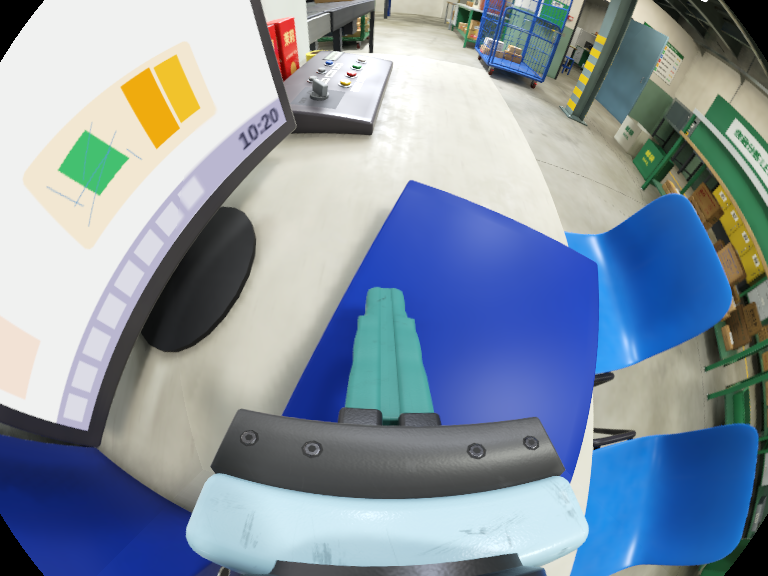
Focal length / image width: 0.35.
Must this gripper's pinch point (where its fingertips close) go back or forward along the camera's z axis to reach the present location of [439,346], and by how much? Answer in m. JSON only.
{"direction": "forward", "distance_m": 0.020}

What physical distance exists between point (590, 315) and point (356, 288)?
0.725 ft

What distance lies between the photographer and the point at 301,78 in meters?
0.408

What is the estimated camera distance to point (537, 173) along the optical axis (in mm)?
378

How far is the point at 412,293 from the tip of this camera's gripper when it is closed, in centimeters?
4.3

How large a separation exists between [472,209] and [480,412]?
0.611 feet

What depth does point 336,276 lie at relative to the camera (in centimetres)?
27.1

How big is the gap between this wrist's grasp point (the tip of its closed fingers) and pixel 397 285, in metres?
0.042

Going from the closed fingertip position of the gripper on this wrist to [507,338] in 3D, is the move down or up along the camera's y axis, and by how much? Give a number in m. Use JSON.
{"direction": "down", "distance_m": 0.032}

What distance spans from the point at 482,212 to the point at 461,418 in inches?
7.51

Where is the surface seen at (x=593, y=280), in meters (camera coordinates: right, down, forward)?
(0.220, -0.008, 0.222)

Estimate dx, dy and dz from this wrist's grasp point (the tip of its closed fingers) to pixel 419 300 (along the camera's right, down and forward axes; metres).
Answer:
(0.027, 0.002, 0.035)

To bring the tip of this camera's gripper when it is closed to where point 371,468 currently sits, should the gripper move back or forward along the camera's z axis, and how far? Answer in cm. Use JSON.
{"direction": "back", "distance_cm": 12.1}

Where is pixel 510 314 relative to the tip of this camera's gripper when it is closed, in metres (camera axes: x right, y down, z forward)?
(0.103, 0.014, 0.033)

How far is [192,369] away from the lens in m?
0.216

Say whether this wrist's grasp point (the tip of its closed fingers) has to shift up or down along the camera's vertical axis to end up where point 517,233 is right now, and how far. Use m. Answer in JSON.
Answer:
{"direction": "up", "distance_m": 0.062}

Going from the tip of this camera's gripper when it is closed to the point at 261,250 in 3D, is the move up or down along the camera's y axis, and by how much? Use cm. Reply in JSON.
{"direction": "up", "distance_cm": 5.0}

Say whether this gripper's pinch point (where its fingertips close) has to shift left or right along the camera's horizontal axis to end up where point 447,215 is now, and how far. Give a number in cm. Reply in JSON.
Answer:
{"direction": "right", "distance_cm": 6.0}

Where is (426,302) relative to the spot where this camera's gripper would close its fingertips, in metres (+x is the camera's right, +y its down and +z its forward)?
(0.032, 0.003, 0.035)

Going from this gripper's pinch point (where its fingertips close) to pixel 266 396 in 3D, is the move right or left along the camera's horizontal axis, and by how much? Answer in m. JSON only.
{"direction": "left", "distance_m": 0.107}
